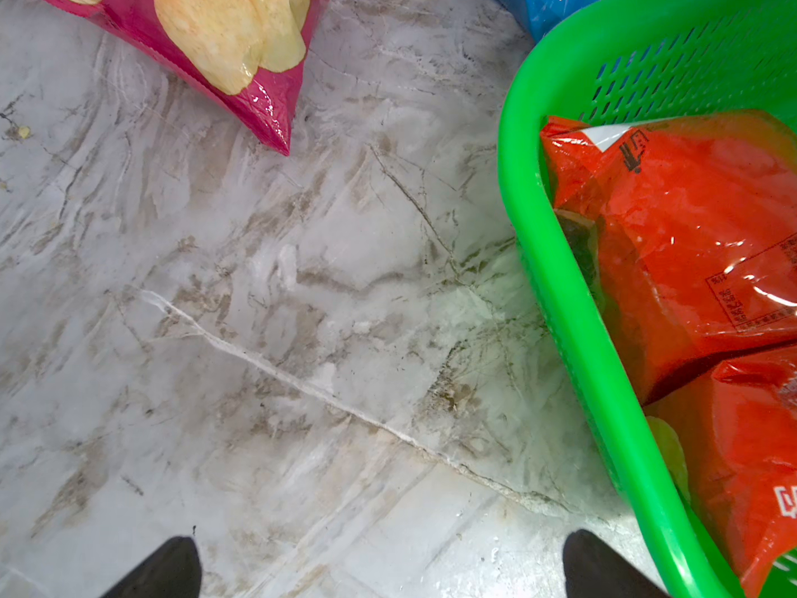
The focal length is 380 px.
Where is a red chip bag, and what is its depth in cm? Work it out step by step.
Position in the image: (731, 239)
Edges: (697, 117), (769, 346)
Span in the image = √((769 - 697)² + (346 - 117)²) = 240 px
True span ≈ 9.5 cm
Depth = focal length × true span / span in the image = 380 × 9.5 / 240 = 15.0 cm
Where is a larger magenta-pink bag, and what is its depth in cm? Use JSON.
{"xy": [231, 38], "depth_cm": 19.9}
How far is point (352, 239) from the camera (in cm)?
24.8
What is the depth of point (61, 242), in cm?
25.5
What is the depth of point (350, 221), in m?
0.25
